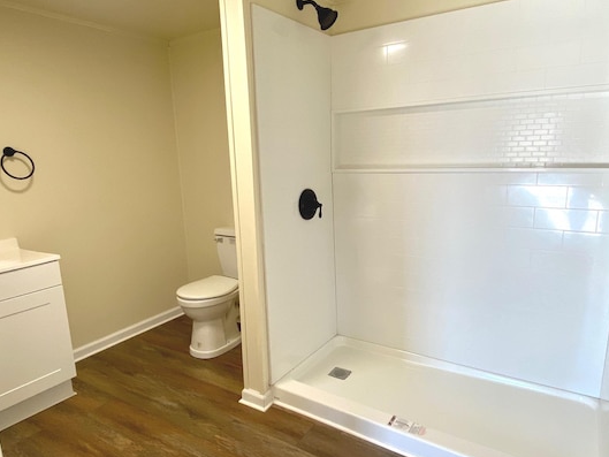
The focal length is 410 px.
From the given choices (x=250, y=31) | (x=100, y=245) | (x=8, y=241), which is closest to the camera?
(x=250, y=31)

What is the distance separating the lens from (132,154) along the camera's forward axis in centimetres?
310

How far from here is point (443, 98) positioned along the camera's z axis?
223 cm

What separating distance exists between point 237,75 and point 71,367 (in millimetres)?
1854

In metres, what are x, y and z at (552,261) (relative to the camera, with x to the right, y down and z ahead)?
(1.25, 0.17, 2.08)

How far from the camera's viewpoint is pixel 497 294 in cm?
225

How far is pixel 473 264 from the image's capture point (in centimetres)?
229

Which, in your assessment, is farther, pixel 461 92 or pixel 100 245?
pixel 100 245

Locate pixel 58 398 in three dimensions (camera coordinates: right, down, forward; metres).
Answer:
(-1.40, 0.97, 2.34)

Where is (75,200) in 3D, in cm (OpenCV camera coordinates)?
(-153, -18, 278)

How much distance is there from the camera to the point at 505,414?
205 cm

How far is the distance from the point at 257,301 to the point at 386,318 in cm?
94

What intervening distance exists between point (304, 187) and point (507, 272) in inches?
47.4

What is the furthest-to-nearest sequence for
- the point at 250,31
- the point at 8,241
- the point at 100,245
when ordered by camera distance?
the point at 100,245, the point at 8,241, the point at 250,31

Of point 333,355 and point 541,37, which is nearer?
point 541,37

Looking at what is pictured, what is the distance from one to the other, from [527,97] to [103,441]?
267 cm

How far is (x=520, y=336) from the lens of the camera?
7.25 feet

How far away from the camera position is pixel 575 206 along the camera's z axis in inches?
77.8

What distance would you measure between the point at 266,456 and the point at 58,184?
2.10 m

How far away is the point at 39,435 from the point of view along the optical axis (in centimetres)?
206

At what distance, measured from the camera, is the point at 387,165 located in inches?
99.0

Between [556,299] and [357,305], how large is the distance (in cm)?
115
